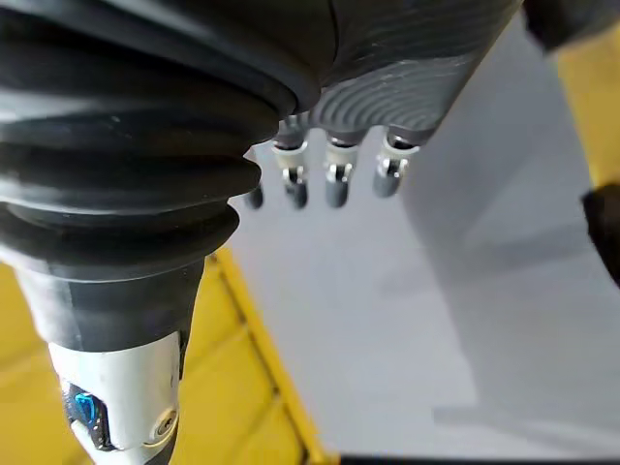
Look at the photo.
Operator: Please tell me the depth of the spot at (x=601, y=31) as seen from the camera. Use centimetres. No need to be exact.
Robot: 14 cm.
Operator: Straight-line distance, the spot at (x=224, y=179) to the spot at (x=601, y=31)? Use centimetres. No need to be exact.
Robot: 22 cm.
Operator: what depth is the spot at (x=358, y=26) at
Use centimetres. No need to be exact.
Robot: 7 cm.
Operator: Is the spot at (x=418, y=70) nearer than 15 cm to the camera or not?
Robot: Yes.
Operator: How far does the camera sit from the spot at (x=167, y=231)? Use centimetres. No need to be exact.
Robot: 6 cm.
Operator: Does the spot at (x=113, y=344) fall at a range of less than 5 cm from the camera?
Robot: No.
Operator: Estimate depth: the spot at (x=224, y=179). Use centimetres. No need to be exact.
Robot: 6 cm.
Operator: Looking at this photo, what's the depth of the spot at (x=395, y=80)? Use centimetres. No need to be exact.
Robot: 9 cm.
